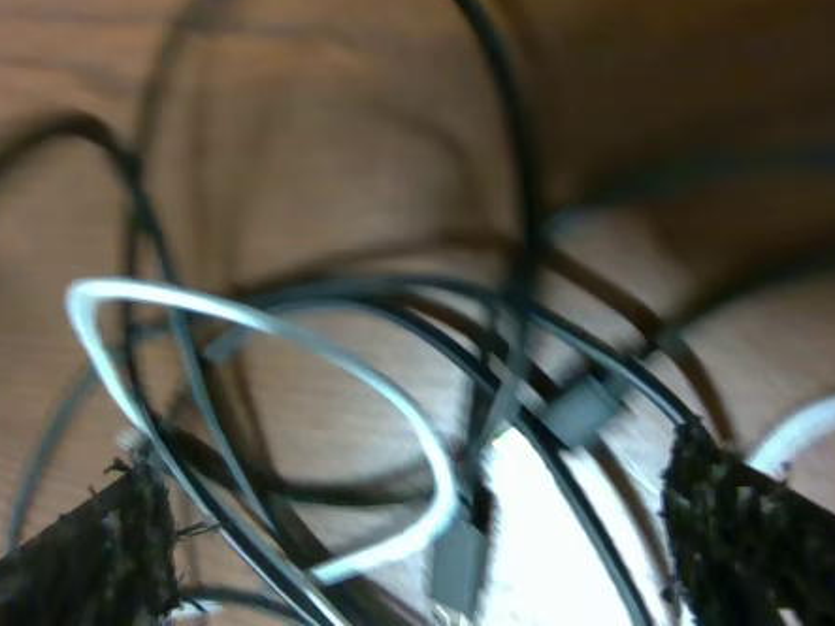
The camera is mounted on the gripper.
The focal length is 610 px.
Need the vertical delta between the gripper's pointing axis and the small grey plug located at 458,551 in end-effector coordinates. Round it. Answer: Target offset 6 centimetres down.
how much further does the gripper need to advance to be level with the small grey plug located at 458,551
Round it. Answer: Still 5 centimetres.
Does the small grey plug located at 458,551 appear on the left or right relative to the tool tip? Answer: My answer: right.
